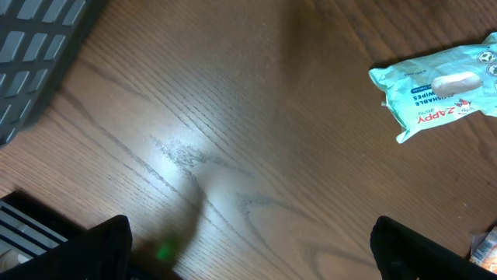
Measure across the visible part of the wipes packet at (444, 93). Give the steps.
Actual size ≈ 6.9 cm
Edge pixels: (433, 54), (453, 121)
Size in the image = √((453 - 433)² + (121 - 54)²) = 70 px
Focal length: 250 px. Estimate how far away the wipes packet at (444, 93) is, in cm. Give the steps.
Depth = focal length · actual size / size in the image = 250 · 6.9 / 70 = 24.6 cm
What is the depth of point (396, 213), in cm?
31.5
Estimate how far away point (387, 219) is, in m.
0.09
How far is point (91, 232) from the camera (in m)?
0.08
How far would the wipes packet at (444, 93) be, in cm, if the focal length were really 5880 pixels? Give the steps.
Depth = focal length · actual size / size in the image = 5880 · 6.9 / 70 = 579.6 cm
